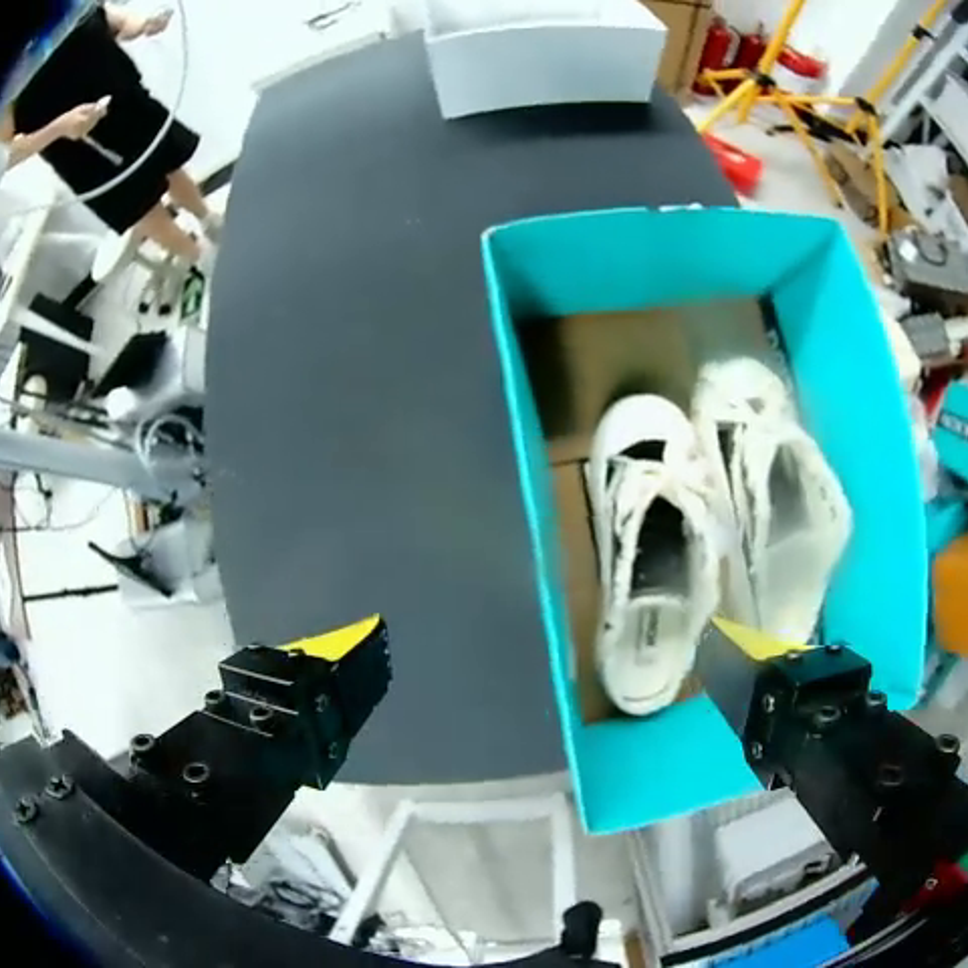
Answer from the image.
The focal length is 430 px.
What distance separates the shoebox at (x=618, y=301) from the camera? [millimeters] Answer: 362 mm.
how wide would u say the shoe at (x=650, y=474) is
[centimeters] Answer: 8.4 cm.
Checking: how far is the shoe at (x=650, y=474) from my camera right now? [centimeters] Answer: 30.1 cm.
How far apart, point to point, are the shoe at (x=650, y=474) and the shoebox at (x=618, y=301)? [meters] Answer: 0.169 m.
